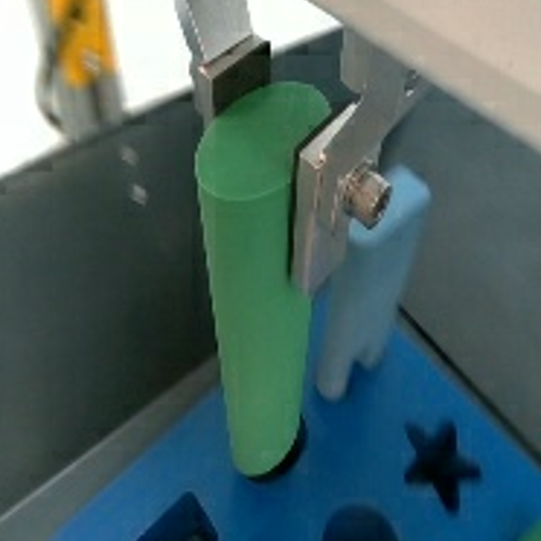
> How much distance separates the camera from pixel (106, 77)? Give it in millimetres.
298
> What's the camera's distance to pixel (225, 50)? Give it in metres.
0.141
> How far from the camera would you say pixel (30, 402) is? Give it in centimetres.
27.2
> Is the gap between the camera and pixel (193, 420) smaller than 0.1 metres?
no
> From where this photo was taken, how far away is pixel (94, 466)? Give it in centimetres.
30.1
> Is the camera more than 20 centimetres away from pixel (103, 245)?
yes
